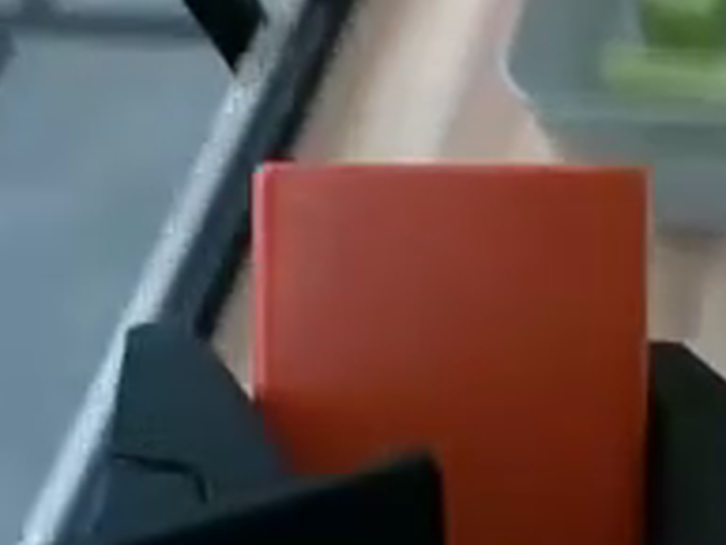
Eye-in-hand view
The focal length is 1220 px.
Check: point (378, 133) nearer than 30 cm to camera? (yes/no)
no

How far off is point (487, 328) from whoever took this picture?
about 9.3 cm

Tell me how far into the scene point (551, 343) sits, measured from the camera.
about 9.2 cm

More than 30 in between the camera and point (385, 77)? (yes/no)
no

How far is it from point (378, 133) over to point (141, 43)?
about 164.1 cm

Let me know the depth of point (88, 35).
about 213.3 cm

